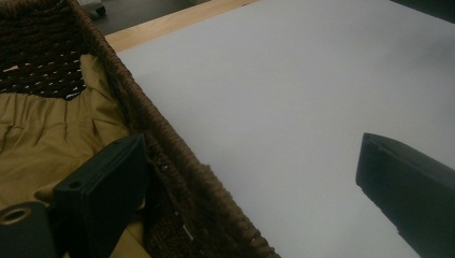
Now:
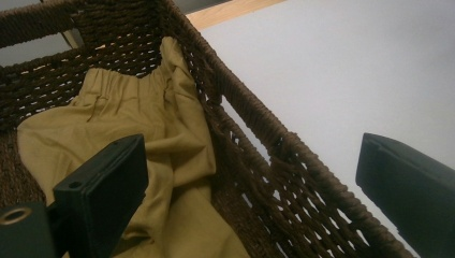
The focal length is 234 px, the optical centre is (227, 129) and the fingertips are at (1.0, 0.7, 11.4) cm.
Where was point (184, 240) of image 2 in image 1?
out of view
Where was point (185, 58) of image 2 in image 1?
[106, 78]
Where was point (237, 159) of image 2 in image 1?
[167, 189]
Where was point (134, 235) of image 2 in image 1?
out of view
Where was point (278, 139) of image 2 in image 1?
[189, 173]
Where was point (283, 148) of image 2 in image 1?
[195, 184]
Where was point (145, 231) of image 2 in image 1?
out of view
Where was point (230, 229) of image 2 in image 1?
out of view
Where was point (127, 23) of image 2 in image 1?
[41, 40]
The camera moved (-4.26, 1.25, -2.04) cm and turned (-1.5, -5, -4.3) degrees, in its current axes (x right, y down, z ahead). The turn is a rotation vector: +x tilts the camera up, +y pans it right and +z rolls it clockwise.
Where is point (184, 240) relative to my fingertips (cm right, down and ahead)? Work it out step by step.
Match in image 1: out of view, so can't triangulate
Depth by eye: about 18.9 cm
Right of the camera = (x - centre x) * depth / focal length = (184 - 227) * 18.9 / 234 = -3.5 cm
Down from the camera = (y - centre y) * depth / focal length = (240 - 129) * 18.9 / 234 = 9.0 cm
Offset = (right, down, depth) - fingertips = (-3.5, 9.0, 18.9) - (1.0, 0.7, 11.4) = (-4.5, 8.3, 7.5) cm
Would closing now pinch that exact spot? no
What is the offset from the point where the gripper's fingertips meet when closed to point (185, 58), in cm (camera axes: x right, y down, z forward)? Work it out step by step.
Match in image 1: (106, 78)
Lens distortion: small
Corrected for the turn = (106, 78) rotated by (1.5, 5, 4.3) degrees = (134, 66)
Disparity in x = 134 - 185 = -51 px
Pixels from centre = 134 - 227 = -93 px
Depth = (focal length * move right - pixels from centre * move ahead) / disparity = (234 * (-4.26) - (-93) * (-2.04)) / (-51) = (-996.84 - 189.72) / (-51) = -1186.56 / (-51) = 23.3 cm
Right of the camera = (x - centre x) * depth / focal length = (185 - 227) * 23.3 / 234 = -4.2 cm
Down from the camera = (y - centre y) * depth / focal length = (58 - 129) * 23.3 / 234 = -7.1 cm
Offset = (right, down, depth) - fingertips = (-4.2, -7.1, 23.3) - (1.0, 0.7, 11.4) = (-5.2, -7.8, 11.9) cm
Would closing now pinch that exact spot? no
